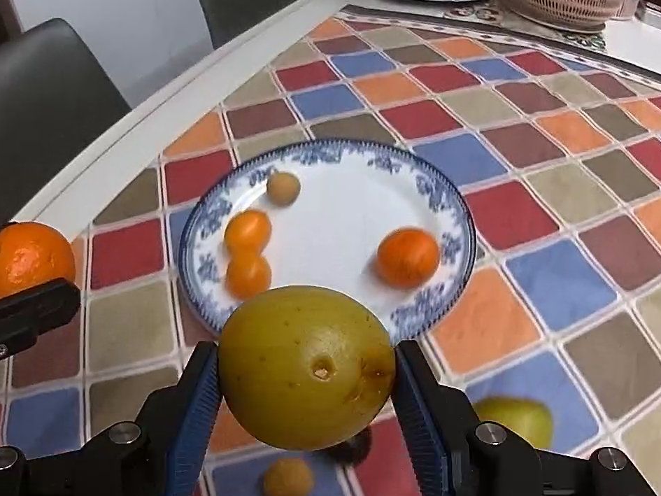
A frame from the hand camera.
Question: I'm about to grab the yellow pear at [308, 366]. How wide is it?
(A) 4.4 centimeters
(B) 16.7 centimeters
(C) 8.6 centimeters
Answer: A

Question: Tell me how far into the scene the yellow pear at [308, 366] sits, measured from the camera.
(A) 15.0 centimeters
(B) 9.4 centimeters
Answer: B

